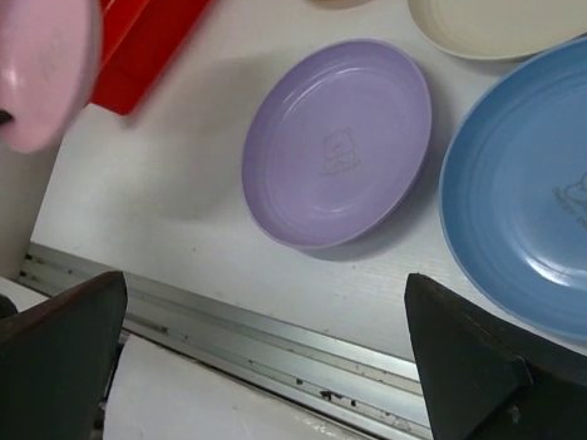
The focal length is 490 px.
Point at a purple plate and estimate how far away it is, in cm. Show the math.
Position in the image: (339, 136)
Edges: (267, 232), (407, 57)
Apparent size = sqrt((407 - 267)^2 + (232 - 57)^2) = 224 px
Actual size ≈ 19.8 cm
Distance = focal length * actual size / apparent size = 490 * 19.8 / 224 = 43.3 cm
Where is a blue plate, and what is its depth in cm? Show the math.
Position in the image: (556, 173)
Edges: (556, 49), (556, 332)
Apparent size = 332 - 49 = 283 px
Actual size ≈ 19.1 cm
Distance = focal length * actual size / apparent size = 490 * 19.1 / 283 = 33.1 cm
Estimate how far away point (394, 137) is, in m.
0.421
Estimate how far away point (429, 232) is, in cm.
38.0
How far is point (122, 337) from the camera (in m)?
0.576
